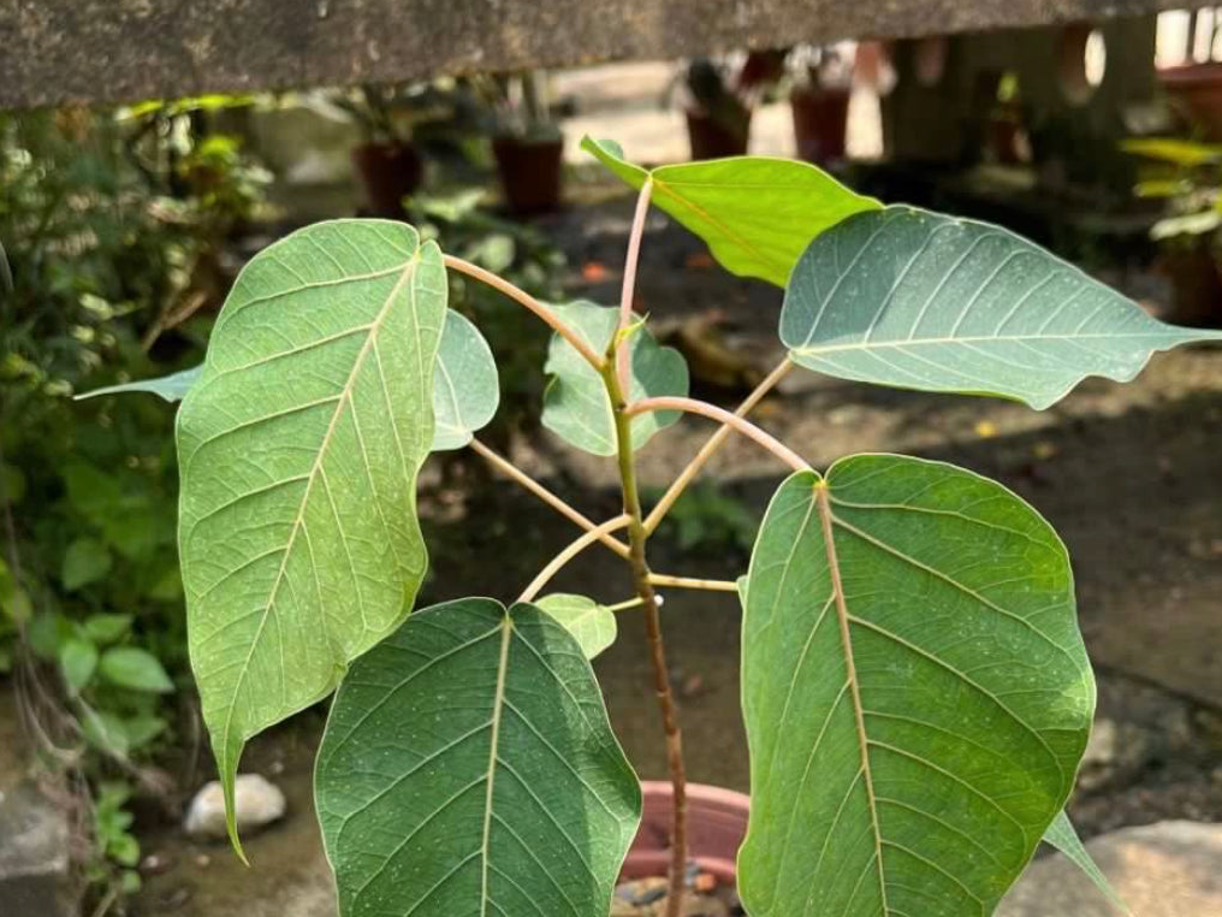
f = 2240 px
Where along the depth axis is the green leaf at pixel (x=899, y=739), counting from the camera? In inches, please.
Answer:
Maybe 26.9 inches.
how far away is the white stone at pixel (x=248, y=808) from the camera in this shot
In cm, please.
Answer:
About 121.1 centimeters.
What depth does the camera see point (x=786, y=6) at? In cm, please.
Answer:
About 105.2 centimeters from the camera.
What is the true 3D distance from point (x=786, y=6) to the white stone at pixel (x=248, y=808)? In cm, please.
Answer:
They're about 50.5 centimeters apart.
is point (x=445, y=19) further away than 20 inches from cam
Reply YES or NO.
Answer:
YES
